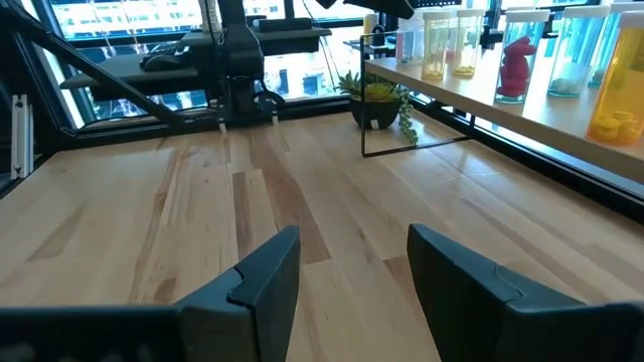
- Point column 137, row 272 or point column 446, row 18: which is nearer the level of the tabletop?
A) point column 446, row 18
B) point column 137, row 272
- B
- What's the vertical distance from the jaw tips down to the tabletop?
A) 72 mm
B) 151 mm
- B
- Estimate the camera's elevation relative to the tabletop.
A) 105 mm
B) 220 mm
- B
